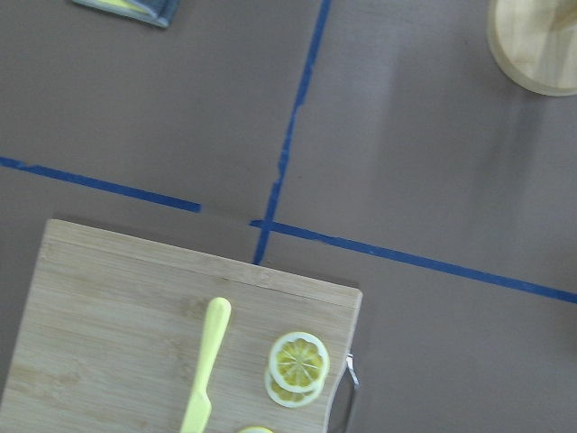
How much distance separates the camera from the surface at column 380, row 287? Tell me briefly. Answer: That's 43.5 cm.
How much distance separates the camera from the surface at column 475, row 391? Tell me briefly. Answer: That's 43.1 cm.
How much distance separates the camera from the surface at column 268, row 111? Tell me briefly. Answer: That's 44.1 cm.
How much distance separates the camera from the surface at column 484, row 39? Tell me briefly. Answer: That's 43.9 cm.
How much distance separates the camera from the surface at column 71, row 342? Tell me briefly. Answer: That's 42.1 cm.
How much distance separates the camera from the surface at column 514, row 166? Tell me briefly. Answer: That's 43.5 cm.
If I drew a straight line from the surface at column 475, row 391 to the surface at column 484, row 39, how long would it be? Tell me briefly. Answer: It comes to 36.9 cm.
